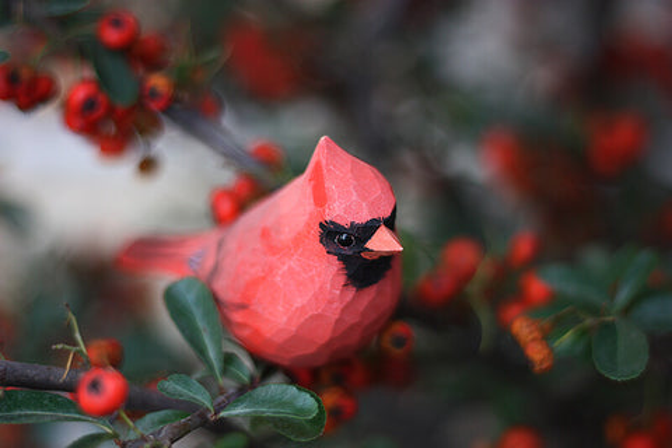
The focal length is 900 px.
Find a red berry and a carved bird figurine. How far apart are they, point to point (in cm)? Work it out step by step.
Red berry: at (101, 391), depth: about 12.2 cm
Carved bird figurine: at (297, 263), depth: about 13.8 cm
Gap across the image: about 3.1 cm
Depth gap = 13.8 - 12.2 = 1.6 cm
Total distance = sqrt(gap across the image^2 + depth gap^2) = sqrt(3.1^2 + 1.6^2) = 3.5 cm
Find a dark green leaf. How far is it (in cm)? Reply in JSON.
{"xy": [198, 321], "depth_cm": 14.3}
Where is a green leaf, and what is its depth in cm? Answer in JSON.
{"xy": [282, 410], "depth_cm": 12.8}
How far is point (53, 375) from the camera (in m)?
0.125
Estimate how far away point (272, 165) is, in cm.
17.9
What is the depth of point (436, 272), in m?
0.171
